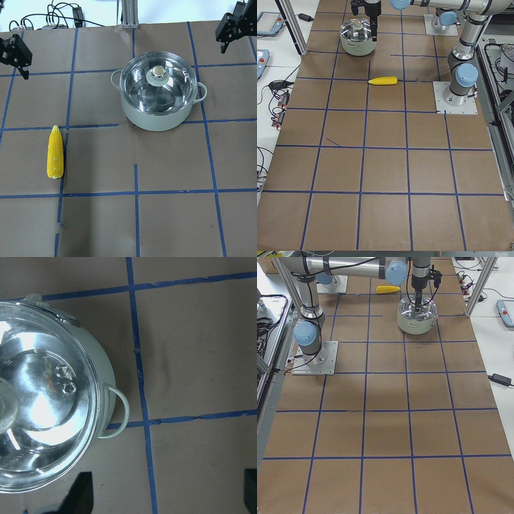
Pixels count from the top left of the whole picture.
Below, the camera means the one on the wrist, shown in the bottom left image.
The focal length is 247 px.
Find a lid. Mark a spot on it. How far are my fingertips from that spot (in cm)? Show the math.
Where the fingertips would meet: pixel (167, 476), depth ≈ 16.0 cm
Lid: pixel (30, 396), depth ≈ 40.3 cm
Ahead = object depth - fingertip depth = 40.3 - 16.0 = 24.3 cm
Right of the fingertips ≈ -20.7 cm
Down from the fingertips ≈ -3.9 cm
Straight-line distance = sqrt(ahead^2 + right^2 + down^2) = sqrt(24.3^2 + (-20.7)^2 + (-3.9)^2) = 32.2 cm
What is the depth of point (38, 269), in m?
0.422
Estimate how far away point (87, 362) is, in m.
0.307
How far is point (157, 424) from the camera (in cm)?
44.7
